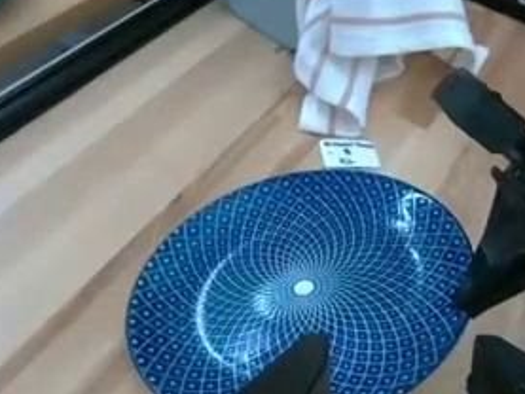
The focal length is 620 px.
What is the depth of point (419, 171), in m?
0.54
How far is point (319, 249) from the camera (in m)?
0.42
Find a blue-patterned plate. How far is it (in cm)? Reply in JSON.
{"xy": [326, 252], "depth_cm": 41.9}
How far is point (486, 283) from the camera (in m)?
0.34
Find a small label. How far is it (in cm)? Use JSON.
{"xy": [347, 154], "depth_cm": 53.0}
